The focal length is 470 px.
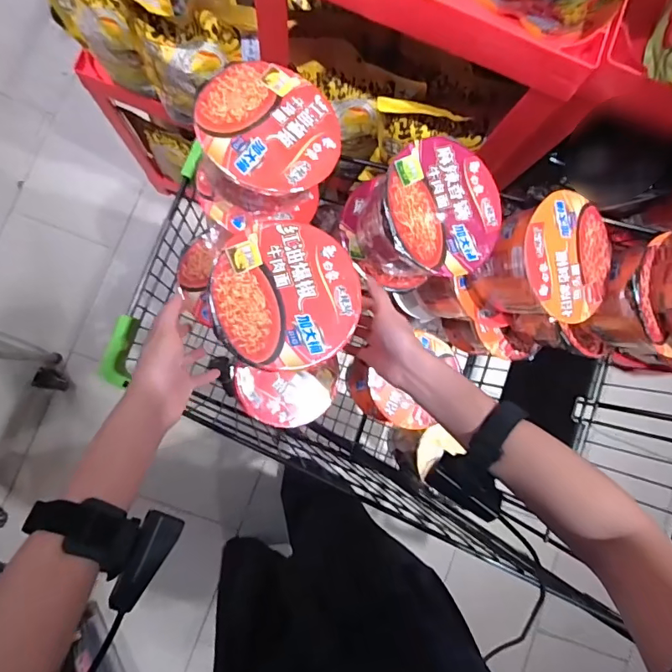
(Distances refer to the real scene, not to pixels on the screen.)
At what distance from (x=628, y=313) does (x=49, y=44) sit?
1.840 m

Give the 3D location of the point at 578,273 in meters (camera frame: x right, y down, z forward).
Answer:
(0.278, -0.072, 0.538)

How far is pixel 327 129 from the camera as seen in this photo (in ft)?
1.631

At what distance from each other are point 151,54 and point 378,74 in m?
0.318

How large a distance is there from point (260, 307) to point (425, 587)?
14.63 inches

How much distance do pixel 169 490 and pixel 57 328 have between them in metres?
0.598

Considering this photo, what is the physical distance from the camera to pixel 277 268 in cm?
46.4

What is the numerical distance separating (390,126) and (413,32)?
0.172 meters

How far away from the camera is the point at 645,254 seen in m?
0.543

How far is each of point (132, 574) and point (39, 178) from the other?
1400 mm

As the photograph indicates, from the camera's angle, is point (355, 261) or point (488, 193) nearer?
point (488, 193)

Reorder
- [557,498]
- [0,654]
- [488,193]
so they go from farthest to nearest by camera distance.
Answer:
[488,193] > [557,498] > [0,654]

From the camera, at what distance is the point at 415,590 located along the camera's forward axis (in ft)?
1.687

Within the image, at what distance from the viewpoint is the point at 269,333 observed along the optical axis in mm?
458

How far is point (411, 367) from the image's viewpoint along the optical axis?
458 mm

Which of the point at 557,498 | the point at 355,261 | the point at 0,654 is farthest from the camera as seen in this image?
the point at 355,261

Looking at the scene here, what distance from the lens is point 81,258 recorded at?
1428mm

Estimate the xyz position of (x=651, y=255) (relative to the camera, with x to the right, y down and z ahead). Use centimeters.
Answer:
(36.4, -9.2, 54.1)

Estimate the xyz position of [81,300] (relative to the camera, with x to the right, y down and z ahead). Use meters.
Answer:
(-0.781, -0.109, 1.440)

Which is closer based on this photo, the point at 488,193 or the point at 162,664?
the point at 488,193

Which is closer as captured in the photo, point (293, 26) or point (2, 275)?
point (293, 26)

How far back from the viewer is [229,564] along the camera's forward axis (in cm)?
117.1

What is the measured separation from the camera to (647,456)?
0.620 metres
